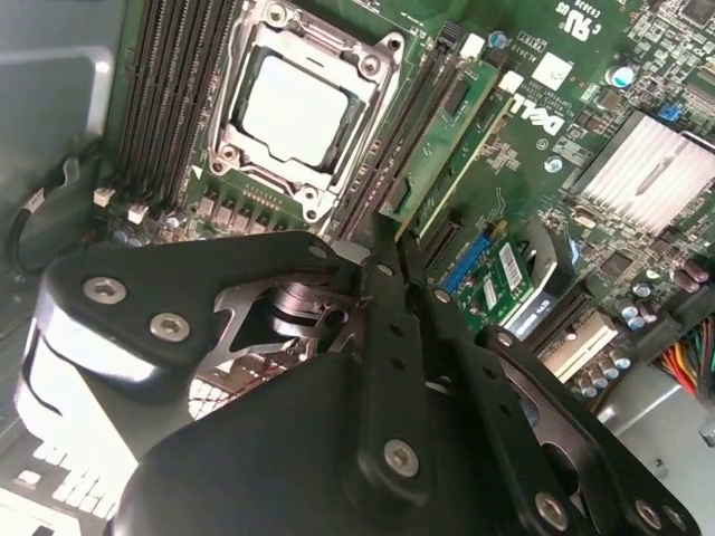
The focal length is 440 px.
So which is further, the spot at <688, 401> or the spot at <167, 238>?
the spot at <167, 238>
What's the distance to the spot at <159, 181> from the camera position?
24.2 centimetres
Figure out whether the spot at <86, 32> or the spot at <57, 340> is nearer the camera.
the spot at <57, 340>
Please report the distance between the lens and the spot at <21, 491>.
17.6 centimetres
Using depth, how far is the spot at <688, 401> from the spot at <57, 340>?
26.9 centimetres
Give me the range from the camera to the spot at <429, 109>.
20.5 centimetres
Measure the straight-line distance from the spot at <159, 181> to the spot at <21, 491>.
15.4 centimetres
